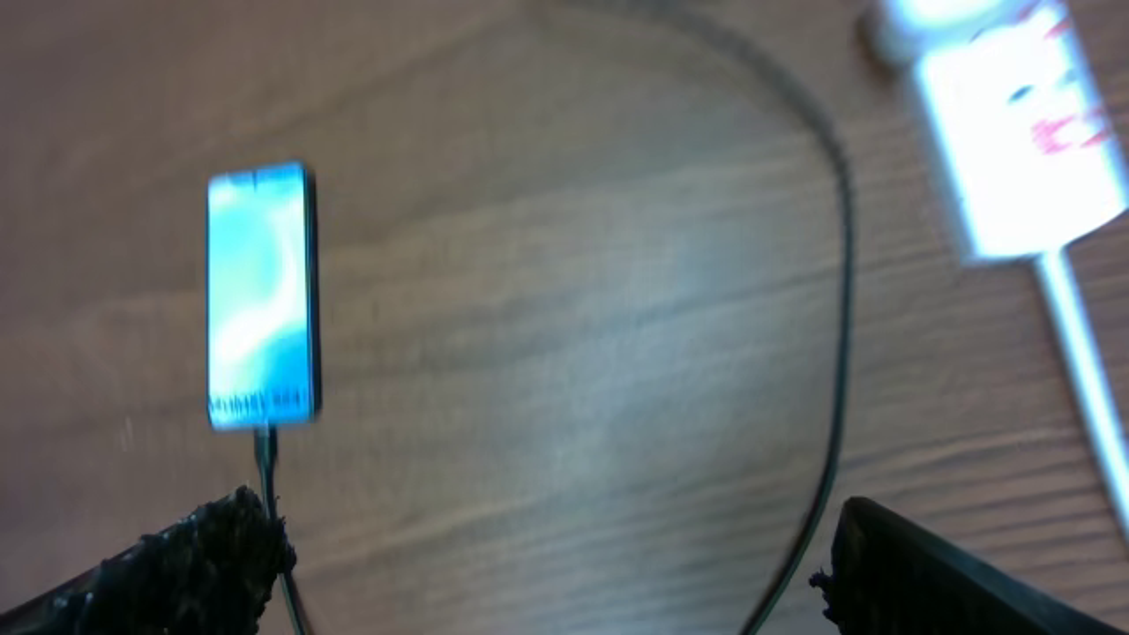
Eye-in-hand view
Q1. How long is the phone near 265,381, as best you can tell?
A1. 162 mm

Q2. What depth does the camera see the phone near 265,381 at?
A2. 344 mm

